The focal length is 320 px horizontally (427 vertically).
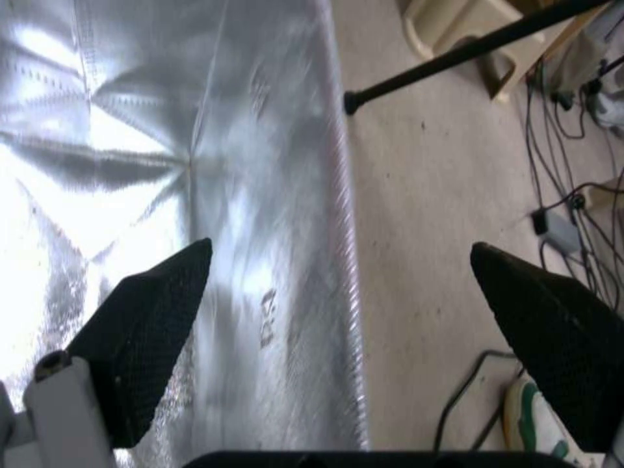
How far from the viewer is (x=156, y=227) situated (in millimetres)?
343

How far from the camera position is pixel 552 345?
0.08 meters

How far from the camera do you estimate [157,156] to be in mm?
358

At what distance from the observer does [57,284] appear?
0.952 feet

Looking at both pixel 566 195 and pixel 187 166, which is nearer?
pixel 187 166

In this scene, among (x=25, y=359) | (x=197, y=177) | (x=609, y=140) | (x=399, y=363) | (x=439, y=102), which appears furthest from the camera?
(x=609, y=140)

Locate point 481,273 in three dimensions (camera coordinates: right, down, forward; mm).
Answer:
(60, 10, 110)

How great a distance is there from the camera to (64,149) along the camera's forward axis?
318 millimetres

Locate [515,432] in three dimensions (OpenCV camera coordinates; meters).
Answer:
(0.320, 0.231, 0.491)

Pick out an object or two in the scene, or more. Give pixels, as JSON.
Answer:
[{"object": "stand leg", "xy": [455, 55]}]

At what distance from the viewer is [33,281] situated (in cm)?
28.3

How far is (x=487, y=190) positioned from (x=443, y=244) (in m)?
0.22

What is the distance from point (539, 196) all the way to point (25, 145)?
38.96 inches

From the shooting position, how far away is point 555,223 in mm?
729

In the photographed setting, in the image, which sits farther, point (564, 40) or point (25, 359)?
point (564, 40)

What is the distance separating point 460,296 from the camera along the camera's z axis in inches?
21.60

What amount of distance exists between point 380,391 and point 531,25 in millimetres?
366

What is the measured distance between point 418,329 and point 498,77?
2.069 feet
